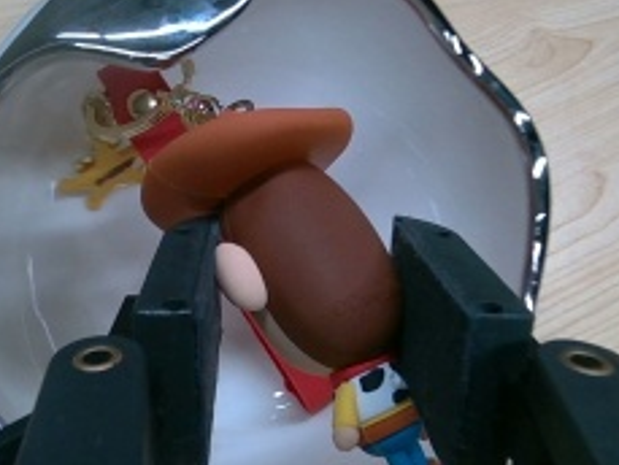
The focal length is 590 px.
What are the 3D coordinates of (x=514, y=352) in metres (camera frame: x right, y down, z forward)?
(0.026, 0.015, 0.077)

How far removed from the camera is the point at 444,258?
0.09 m

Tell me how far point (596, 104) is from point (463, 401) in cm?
23.5

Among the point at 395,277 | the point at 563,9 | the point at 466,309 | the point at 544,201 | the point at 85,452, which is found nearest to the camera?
the point at 85,452

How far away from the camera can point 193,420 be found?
0.250ft

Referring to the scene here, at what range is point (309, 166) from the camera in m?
0.11

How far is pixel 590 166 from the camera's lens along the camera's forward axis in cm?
25.5

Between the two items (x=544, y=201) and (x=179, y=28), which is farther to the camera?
(x=544, y=201)

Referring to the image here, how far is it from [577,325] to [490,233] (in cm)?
9.2

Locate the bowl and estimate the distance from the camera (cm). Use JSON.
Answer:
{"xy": [487, 179], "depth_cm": 15.0}

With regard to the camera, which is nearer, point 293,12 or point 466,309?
point 466,309

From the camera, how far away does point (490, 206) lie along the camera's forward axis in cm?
15.0

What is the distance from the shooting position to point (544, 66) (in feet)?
0.92

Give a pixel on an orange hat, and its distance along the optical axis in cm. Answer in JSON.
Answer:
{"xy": [252, 150], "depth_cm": 10.3}

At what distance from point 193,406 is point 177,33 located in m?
0.06

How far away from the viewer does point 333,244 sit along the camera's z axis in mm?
97

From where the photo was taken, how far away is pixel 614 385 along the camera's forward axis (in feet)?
0.22

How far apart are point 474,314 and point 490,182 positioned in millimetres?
81

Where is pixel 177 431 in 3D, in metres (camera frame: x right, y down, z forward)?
(-0.018, 0.026, 0.076)
